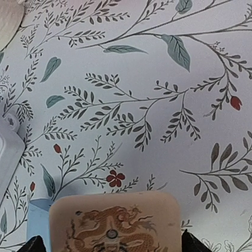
Q: what correction lines the end effector up with the cream plug seen at x=114, y=237? horizontal and vertical
A: Right: 0.1 centimetres, up: 2.0 centimetres.
Q: Distance of the cream plug seen at x=114, y=237 from the lens?
Options: 48.1 centimetres | 7.7 centimetres | 14.2 centimetres | 26.1 centimetres
A: 7.7 centimetres
